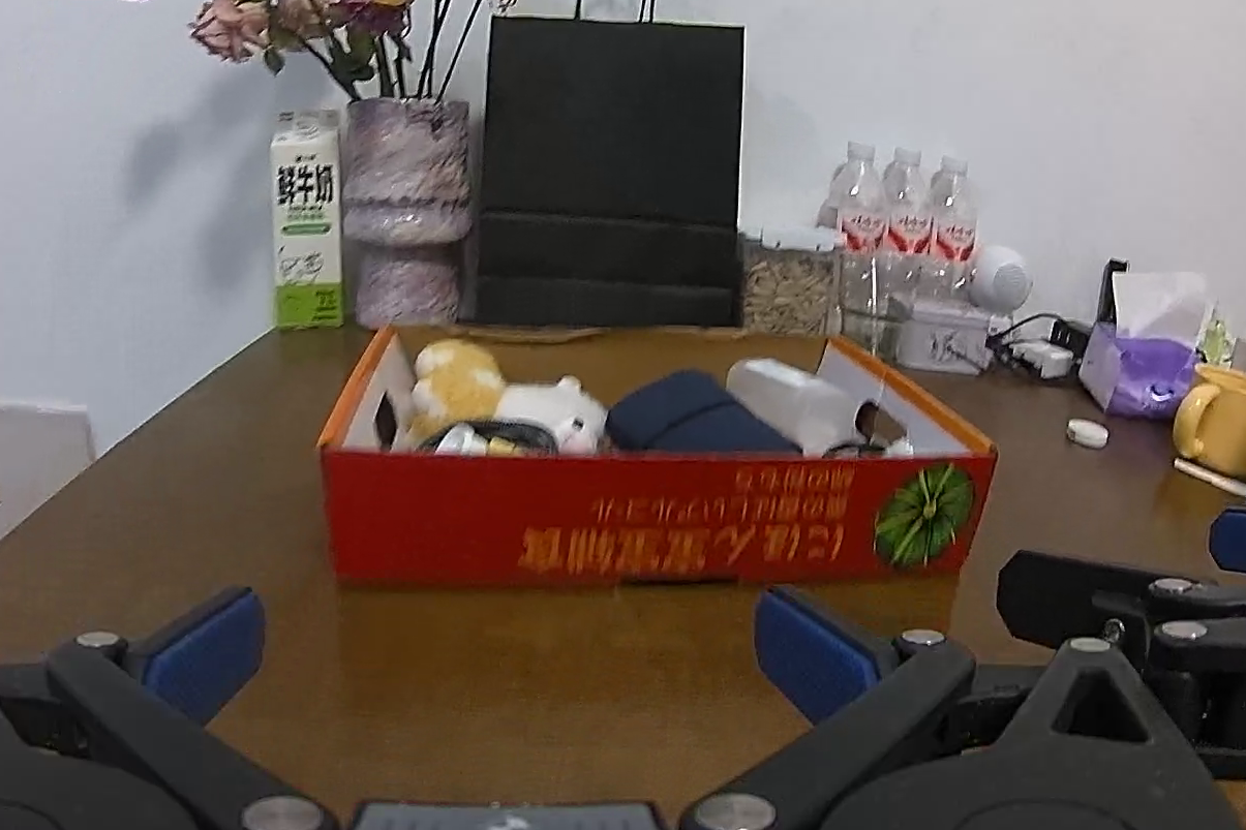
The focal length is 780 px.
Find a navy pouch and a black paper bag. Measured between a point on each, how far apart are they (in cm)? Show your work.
Navy pouch: at (689, 412), depth ≈ 41.7 cm
Black paper bag: at (611, 175), depth ≈ 73.2 cm
Gap across the image ≈ 22.8 cm
Depth gap = 73.2 − 41.7 = 31.5 cm
Straight-line distance = √(gap across the image² + depth gap²) = √(22.8² + 31.5²) = 38.9 cm
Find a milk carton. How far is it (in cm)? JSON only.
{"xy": [308, 237], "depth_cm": 79.1}
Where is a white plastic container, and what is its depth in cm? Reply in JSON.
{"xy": [797, 397], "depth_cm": 43.7}
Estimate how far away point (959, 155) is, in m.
0.782
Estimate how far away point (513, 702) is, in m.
0.284
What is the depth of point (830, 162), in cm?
80.6
